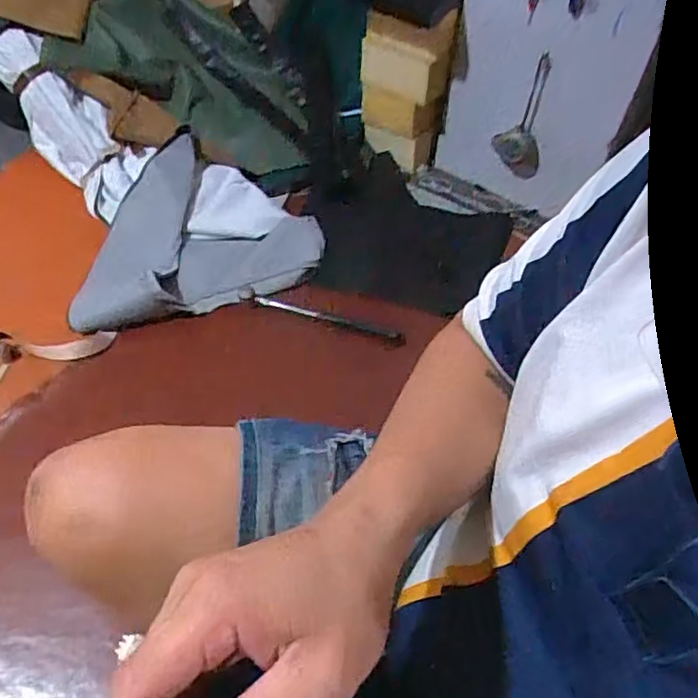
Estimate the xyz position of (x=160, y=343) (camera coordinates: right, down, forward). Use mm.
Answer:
(-292, -8, 1004)

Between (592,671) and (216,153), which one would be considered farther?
(216,153)

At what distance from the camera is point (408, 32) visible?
3.367ft

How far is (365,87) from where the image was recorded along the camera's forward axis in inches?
46.74

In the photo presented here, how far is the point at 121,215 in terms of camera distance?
3.724ft

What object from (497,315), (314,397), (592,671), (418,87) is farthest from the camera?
(418,87)

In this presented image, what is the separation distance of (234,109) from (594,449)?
42.96 inches

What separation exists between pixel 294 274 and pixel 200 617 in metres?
0.87

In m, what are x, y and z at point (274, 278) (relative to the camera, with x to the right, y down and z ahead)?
(-0.124, -0.117, 1.084)

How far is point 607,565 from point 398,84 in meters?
1.00

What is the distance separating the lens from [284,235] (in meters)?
1.16

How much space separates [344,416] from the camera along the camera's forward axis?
1.01 m

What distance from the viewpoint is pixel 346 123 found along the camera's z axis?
48.89 inches

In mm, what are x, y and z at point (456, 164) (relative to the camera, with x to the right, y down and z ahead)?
(205, -350, 1231)

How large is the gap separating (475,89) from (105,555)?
0.99 m

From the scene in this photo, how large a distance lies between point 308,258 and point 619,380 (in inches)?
33.27

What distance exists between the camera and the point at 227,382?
39.31 inches

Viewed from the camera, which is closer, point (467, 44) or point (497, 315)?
point (497, 315)

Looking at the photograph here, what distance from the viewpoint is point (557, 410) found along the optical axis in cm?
32.8

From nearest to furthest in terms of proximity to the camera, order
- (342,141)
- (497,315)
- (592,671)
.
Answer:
(592,671) → (497,315) → (342,141)

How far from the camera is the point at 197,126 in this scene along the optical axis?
116.2 centimetres

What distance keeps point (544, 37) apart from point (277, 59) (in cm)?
49.6
